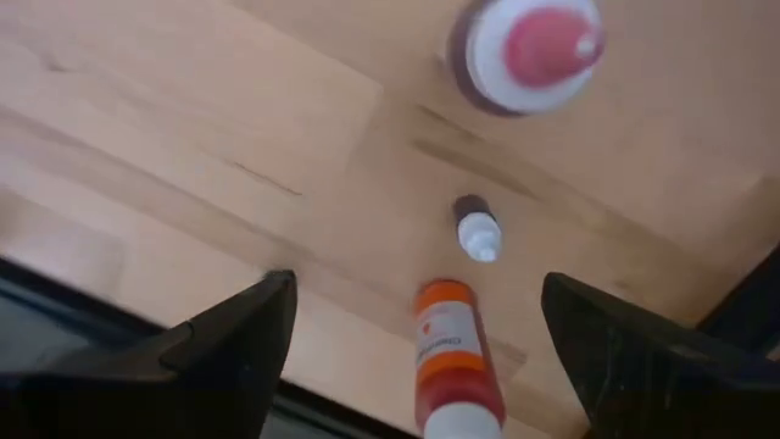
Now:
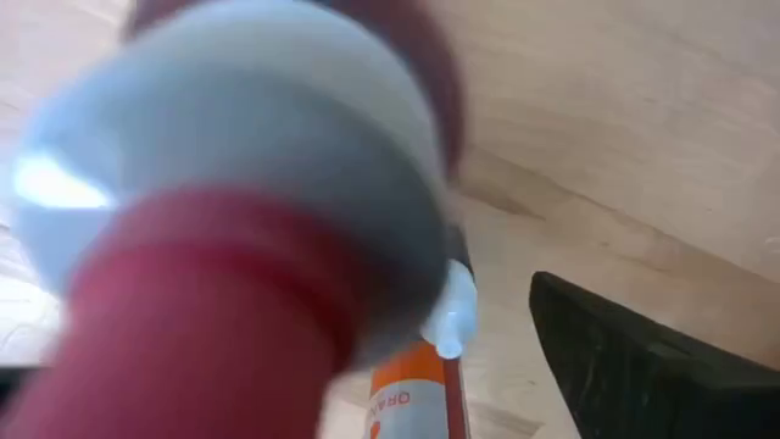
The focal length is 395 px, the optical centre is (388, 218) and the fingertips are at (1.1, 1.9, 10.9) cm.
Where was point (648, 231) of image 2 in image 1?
[602, 209]
